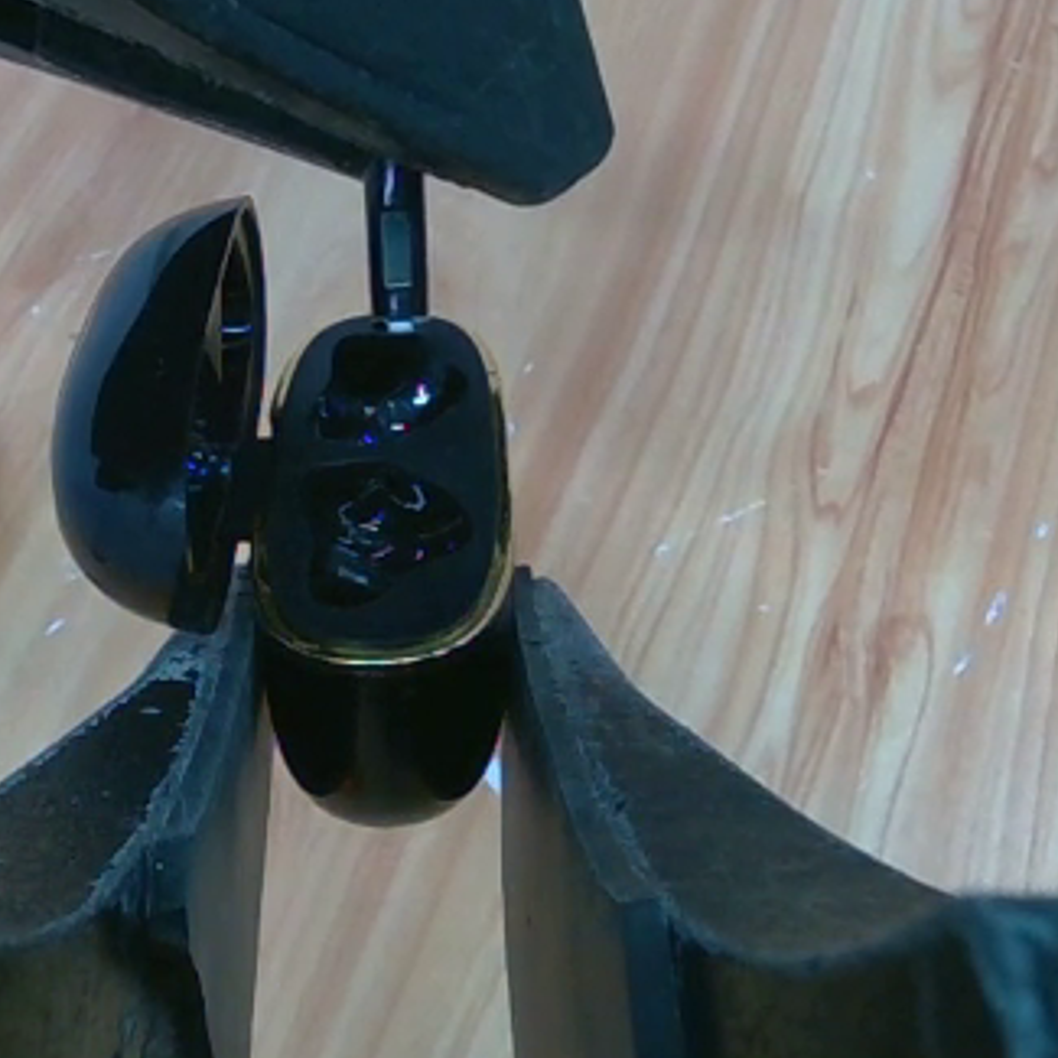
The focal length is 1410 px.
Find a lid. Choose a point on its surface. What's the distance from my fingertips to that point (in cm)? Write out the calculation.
Where the fingertips would meet: at (396, 601), depth ≈ 14.9 cm
Lid: at (157, 392), depth ≈ 11.8 cm
Ahead = object depth - fingertip depth = 11.8 - 14.9 = -3.1 cm
Right of the fingertips ≈ -2.0 cm
Down from the fingertips ≈ -2.1 cm
Straight-line distance = √(ahead² + right² + down²) = √((-3.1)² + (-2.0)² + (-2.1)²) = 4.2 cm
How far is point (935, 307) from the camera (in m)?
0.26
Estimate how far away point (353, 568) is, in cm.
11.8
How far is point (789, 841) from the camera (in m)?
0.08
